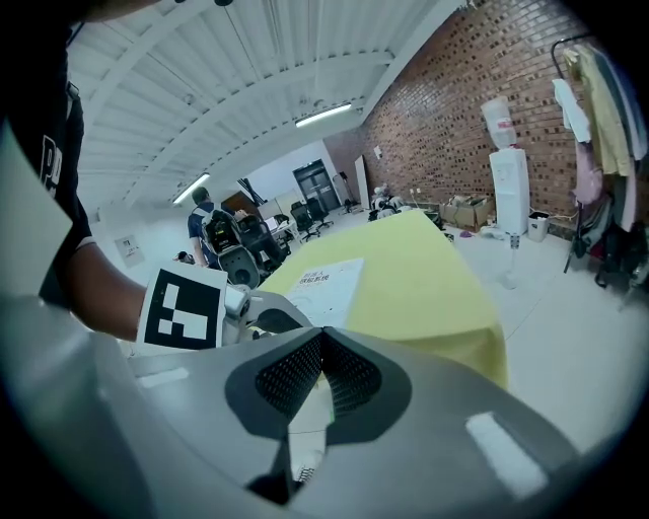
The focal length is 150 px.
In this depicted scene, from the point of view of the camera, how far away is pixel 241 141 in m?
2.733

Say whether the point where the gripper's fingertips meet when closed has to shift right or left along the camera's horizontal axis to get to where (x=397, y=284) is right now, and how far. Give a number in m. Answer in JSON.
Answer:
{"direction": "right", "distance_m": 0.135}

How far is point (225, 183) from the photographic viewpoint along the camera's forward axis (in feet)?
11.898

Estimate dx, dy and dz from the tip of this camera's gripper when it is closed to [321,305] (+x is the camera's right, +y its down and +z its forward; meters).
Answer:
(0.001, 0.046, 0.173)

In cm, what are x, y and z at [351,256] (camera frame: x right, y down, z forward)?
(7.5, 1.1, 43.4)

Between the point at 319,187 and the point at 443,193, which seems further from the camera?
the point at 319,187

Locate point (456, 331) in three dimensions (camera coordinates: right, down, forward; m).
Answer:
(0.160, 0.096, 0.140)

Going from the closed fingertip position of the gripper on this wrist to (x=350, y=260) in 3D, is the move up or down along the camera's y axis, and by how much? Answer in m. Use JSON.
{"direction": "up", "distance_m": 0.034}

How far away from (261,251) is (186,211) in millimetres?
3833

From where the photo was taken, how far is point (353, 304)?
0.839 ft

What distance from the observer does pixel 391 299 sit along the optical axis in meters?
0.229

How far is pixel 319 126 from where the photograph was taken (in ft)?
10.670

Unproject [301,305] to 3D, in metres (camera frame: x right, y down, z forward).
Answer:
(-0.049, 0.109, 0.307)

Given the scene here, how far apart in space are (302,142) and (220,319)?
4.532 metres

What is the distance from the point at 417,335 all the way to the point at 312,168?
6.922 metres

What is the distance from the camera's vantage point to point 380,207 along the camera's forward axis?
12.059ft

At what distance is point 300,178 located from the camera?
601.3 centimetres

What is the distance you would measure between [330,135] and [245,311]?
4711mm

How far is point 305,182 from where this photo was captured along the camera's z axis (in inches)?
239.16

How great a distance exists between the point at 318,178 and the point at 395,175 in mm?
3683

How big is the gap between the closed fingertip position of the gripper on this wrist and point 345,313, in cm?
14.6

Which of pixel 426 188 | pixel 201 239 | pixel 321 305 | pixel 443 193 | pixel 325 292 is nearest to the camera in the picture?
pixel 321 305

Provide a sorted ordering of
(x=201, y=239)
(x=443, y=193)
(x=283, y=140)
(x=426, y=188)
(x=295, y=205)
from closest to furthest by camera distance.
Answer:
(x=201, y=239), (x=443, y=193), (x=426, y=188), (x=283, y=140), (x=295, y=205)

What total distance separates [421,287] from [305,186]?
661.9cm

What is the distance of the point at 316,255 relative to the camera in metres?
0.575

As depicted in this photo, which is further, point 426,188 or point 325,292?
point 426,188
